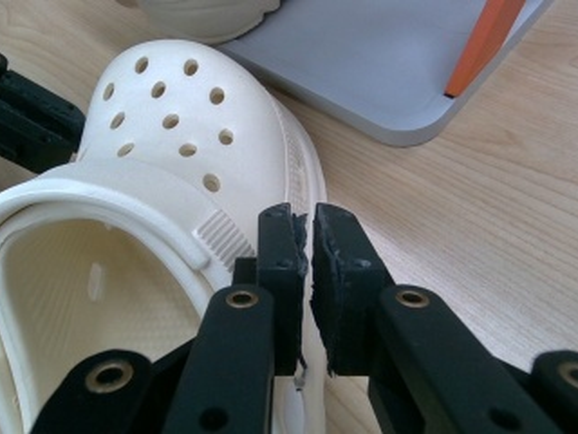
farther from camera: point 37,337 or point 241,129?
I think point 241,129.
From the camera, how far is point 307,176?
7.3 in or so.
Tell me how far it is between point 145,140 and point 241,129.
~1.6 in
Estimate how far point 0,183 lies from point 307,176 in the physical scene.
Straight line: 8.6 in.
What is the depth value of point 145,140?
Its depth is about 5.6 in.
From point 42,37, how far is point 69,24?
About 1.1 in apart.
